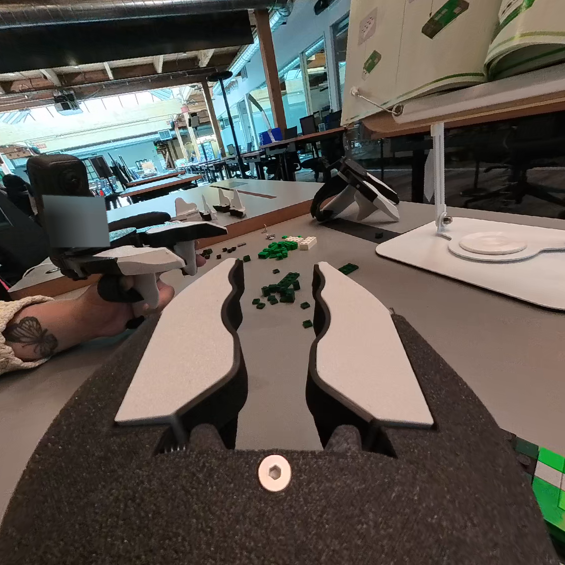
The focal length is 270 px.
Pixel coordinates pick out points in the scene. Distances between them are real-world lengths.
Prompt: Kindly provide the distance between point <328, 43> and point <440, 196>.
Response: 6.337 m

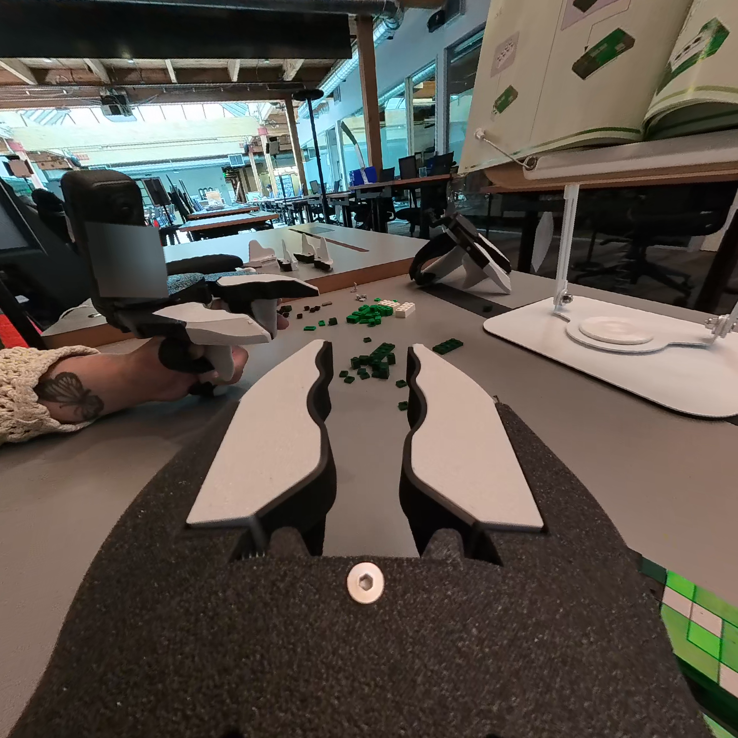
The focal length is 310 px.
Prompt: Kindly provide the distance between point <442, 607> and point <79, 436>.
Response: 0.364 m

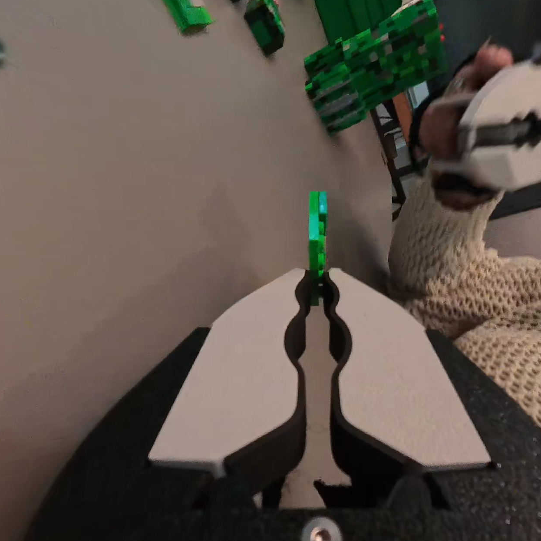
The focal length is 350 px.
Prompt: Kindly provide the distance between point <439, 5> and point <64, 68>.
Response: 3.018 m

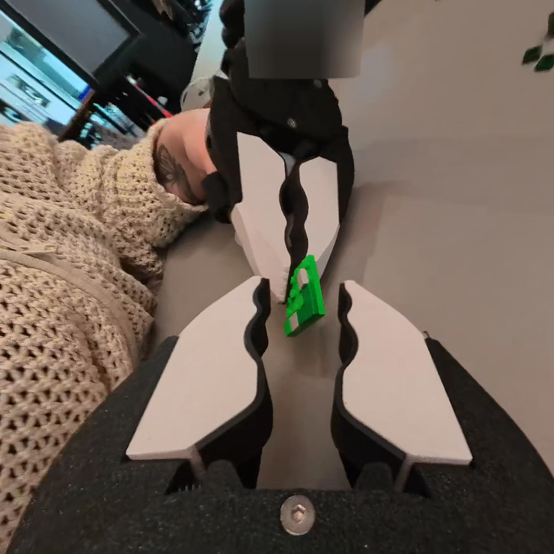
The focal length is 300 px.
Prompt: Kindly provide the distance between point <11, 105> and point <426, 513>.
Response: 6.347 m

